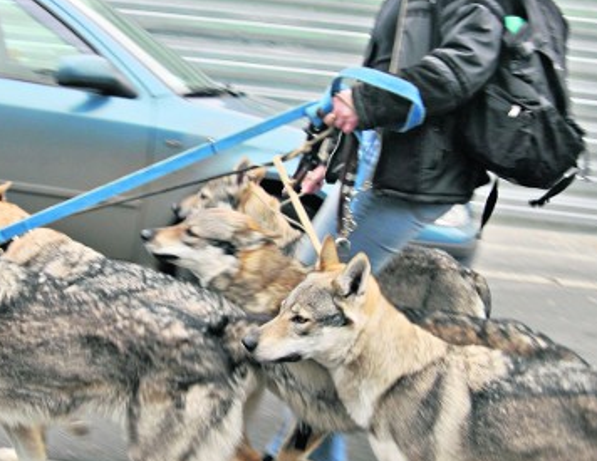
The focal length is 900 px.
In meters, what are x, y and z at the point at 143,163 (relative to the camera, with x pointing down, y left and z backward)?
(-0.39, 0.90, -5.17)

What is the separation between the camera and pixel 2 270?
10.7 ft

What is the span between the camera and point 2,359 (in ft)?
10.1

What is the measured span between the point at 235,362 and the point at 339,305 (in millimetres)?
411

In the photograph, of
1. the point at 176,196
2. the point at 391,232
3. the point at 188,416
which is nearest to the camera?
the point at 188,416

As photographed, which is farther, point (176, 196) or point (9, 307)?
point (176, 196)

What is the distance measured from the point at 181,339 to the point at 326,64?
6.76 meters

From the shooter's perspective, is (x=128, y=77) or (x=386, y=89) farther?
(x=128, y=77)

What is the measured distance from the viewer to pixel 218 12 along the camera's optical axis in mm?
9355

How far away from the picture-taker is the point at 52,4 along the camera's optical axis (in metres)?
5.24

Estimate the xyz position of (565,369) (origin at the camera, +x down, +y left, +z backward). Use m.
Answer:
(0.47, -0.91, -3.06)

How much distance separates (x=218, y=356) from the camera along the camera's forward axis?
3.05 meters

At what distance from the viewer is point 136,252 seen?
540cm

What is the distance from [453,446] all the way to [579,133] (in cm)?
129

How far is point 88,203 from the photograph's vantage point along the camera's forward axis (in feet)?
12.4

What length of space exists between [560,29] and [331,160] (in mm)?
1057

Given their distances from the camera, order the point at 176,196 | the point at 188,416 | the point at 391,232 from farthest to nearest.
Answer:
the point at 176,196 → the point at 391,232 → the point at 188,416

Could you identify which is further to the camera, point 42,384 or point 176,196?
point 176,196

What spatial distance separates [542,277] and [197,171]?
12.0ft

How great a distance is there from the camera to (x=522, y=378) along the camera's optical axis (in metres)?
3.05

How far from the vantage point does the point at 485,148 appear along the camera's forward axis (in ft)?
11.0

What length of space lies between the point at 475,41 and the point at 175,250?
1599mm

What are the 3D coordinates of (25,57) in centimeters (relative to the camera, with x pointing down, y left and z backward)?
(-103, 162, -530)
